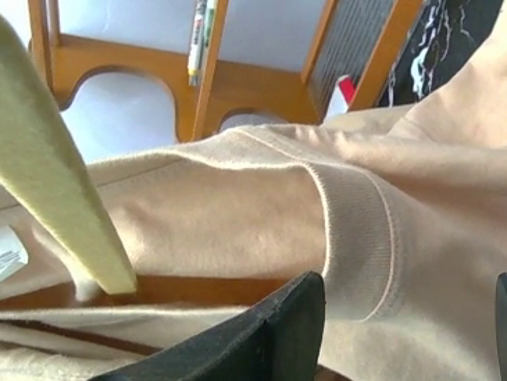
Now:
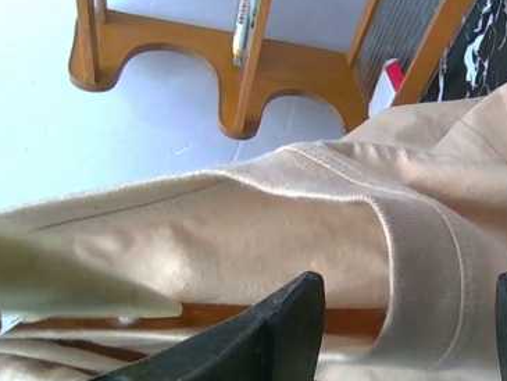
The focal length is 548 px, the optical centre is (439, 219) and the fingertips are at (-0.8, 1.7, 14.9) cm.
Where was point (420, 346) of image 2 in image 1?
[357, 297]
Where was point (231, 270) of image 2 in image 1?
[183, 245]
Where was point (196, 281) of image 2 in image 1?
[150, 255]
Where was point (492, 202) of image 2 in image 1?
[422, 175]
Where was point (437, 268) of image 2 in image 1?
[368, 224]
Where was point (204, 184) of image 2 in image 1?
[157, 164]
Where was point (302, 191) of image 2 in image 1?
[246, 163]
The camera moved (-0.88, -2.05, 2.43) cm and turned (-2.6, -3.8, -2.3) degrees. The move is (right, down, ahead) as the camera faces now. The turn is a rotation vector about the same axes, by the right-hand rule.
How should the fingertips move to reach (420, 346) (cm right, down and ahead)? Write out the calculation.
In image 1: (357, 297)
Lens distortion: small
Corrected for the turn = (357, 297) rotated by (2.6, 3.8, 2.3) degrees = (392, 269)
Parallax in y = 269 - 346 = -77 px
Pixels from centre = 269 - 219 = 50 px
Depth = (focal length · move down - pixels from centre · move ahead) / parallax = (548 · (-2.05) - 50 · 2.43) / (-77) = (-1123.4 - 121.5) / (-77) = -1244.9 / (-77) = 16.2 cm
Right of the camera = (x - centre x) · depth / focal length = (420 - 439) · 16.2 / 548 = -0.6 cm
Down from the camera = (y - centre y) · depth / focal length = (346 - 219) · 16.2 / 548 = 3.8 cm
Offset = (right, down, depth) - fingertips = (-0.6, 3.8, 16.2) - (-0.8, 1.7, 14.9) = (0.2, 2.1, 1.3) cm
Between the fingers? no
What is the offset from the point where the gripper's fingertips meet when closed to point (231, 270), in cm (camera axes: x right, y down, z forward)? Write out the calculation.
In image 1: (183, 245)
Lens distortion: small
Corrected for the turn = (183, 245) rotated by (2.6, 3.8, 2.3) degrees = (226, 210)
Parallax in y = 210 - 270 = -60 px
Pixels from centre = 210 - 219 = -9 px
Depth = (focal length · move down - pixels from centre · move ahead) / parallax = (548 · (-2.05) - (-9) · 2.43) / (-60) = (-1123.4 - (-21.87)) / (-60) = -1101.53 / (-60) = 18.4 cm
Right of the camera = (x - centre x) · depth / focal length = (231 - 439) · 18.4 / 548 = -7.0 cm
Down from the camera = (y - centre y) · depth / focal length = (270 - 219) · 18.4 / 548 = 1.7 cm
Offset = (right, down, depth) - fingertips = (-7.0, 1.7, 18.4) - (-0.8, 1.7, 14.9) = (-6.2, 0.0, 3.5) cm
Between the fingers? no
